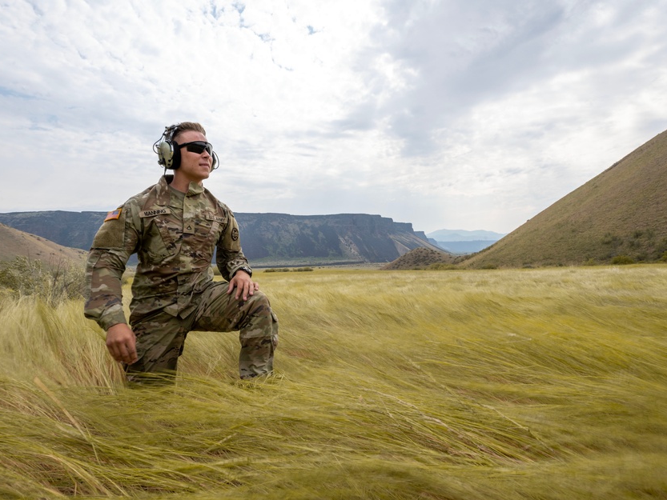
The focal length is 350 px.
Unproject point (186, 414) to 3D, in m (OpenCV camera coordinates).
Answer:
(-0.58, 0.65, 1.36)

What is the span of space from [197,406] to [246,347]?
845mm

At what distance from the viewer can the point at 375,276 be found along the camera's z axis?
26004 mm

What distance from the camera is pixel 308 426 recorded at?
4.29 ft

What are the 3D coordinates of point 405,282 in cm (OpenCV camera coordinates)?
(276, 129, 1384)

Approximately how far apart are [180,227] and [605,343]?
2.99m

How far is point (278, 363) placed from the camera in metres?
2.53

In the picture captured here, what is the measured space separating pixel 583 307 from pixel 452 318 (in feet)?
4.18

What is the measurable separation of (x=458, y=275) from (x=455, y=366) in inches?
672

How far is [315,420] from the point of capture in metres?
1.31

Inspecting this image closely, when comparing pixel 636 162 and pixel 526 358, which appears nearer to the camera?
pixel 526 358

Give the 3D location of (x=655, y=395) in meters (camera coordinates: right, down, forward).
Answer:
(1.31, 0.60, 1.51)

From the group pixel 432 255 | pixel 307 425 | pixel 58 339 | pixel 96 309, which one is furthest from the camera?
pixel 432 255

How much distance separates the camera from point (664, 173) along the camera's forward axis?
47110 mm

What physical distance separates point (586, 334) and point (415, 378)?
138cm

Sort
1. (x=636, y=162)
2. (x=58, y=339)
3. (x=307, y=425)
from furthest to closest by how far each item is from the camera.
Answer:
(x=636, y=162)
(x=58, y=339)
(x=307, y=425)

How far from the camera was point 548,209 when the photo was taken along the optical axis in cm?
6457

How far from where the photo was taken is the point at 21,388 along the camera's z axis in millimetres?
1510

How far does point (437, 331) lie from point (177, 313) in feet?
6.96

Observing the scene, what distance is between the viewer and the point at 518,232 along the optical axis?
6334cm

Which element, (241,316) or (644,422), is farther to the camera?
(241,316)

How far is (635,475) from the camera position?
1025 mm

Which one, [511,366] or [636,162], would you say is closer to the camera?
[511,366]
